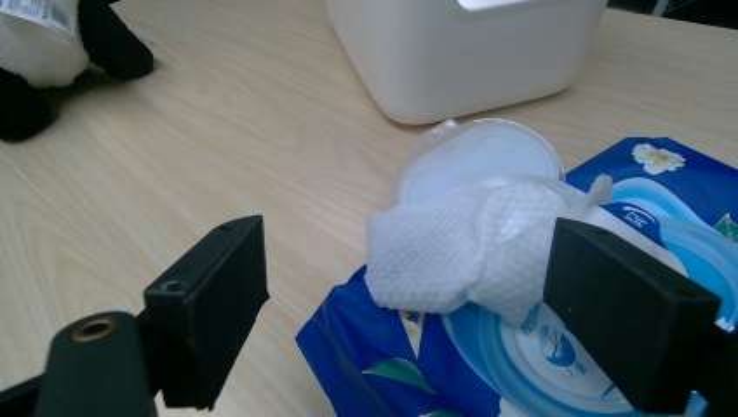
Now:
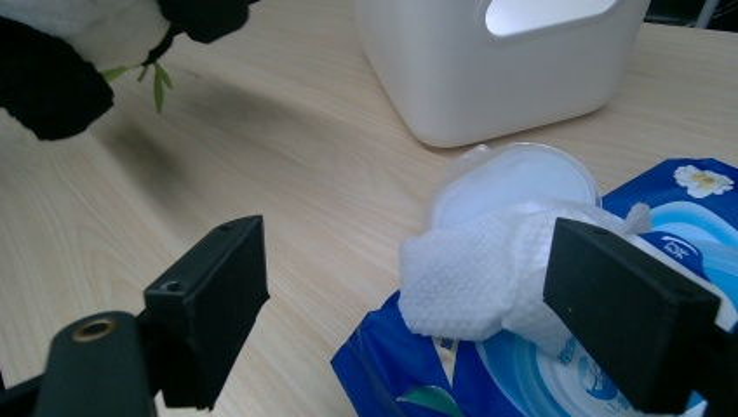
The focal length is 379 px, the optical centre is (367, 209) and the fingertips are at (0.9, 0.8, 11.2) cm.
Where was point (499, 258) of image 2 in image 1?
[466, 231]
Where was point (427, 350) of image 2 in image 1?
[393, 323]
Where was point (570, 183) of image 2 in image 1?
[534, 158]
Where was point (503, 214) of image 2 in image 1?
[471, 189]
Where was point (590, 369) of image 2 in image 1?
[551, 337]
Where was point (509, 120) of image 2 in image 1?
[476, 98]
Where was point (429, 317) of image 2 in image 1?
[395, 290]
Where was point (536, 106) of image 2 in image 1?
[504, 85]
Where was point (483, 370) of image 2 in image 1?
[448, 342]
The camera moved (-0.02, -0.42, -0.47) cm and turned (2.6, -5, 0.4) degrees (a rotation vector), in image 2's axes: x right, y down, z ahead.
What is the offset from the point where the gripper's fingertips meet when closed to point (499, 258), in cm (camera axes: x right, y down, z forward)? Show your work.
In image 1: (466, 231)
Lens distortion: small
Without the rotation = (466, 231) rotated by (-2.6, 5, -0.4) degrees = (503, 248)
Parallax in y = 248 - 258 = -10 px
Pixels from centre = 248 - 209 = 39 px
Depth = (focal length · move down - pixels from centre · move ahead) / parallax = (379 · (-0.42) - 39 · (-0.47)) / (-10) = (-159.18 - (-18.33)) / (-10) = -140.85 / (-10) = 14.1 cm
Right of the camera = (x - centre x) · depth / focal length = (499 - 367) · 14.1 / 379 = 4.9 cm
Down from the camera = (y - centre y) · depth / focal length = (258 - 209) · 14.1 / 379 = 1.8 cm
Offset = (right, down, depth) - fingertips = (4.9, 1.8, 14.1) - (0.9, 0.8, 11.2) = (4.0, 1.0, 2.9) cm
Is that point where the fingertips would close? no
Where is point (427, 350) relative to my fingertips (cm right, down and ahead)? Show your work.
In image 1: (393, 323)
Lens distortion: small
Without the rotation = (393, 323) rotated by (-2.6, 5, -0.4) degrees = (428, 343)
Parallax in y = 343 - 350 = -7 px, too small to triangulate
Estimated depth ≈ 14.2 cm
Right of the camera = (x - centre x) · depth / focal length = (427 - 367) · 14.2 / 379 = 2.2 cm
Down from the camera = (y - centre y) · depth / focal length = (350 - 209) · 14.2 / 379 = 5.3 cm
Offset = (right, down, depth) - fingertips = (2.2, 5.3, 14.2) - (0.9, 0.8, 11.2) = (1.3, 4.5, 3.0) cm
Is that point where the fingertips would close? no
